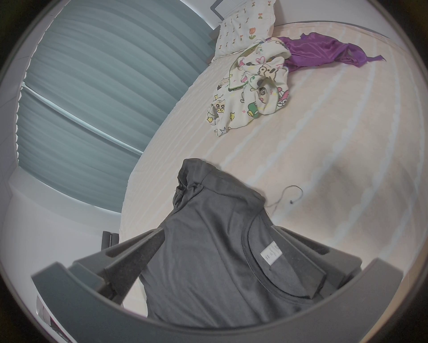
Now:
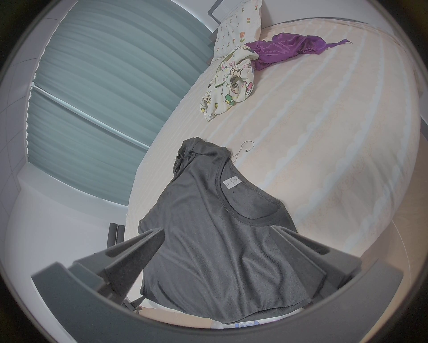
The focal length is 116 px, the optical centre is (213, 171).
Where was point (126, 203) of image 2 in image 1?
[119, 211]
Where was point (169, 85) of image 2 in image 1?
[164, 84]
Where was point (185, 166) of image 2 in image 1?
[189, 198]
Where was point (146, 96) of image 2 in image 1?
[138, 96]
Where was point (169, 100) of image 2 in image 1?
[163, 101]
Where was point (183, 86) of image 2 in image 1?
[180, 87]
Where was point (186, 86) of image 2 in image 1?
[183, 87]
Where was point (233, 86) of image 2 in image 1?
[260, 92]
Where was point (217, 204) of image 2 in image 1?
[248, 276]
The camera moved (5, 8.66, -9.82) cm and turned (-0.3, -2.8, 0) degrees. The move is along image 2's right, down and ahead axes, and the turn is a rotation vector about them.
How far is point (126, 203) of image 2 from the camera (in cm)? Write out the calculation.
Same point in image 1: (119, 211)
Lens distortion: too large to triangulate
Depth by eye ≈ 214.1 cm
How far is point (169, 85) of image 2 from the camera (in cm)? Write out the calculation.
Same point in image 1: (164, 84)
Lens distortion: too large to triangulate
Depth by eye ≈ 118.2 cm
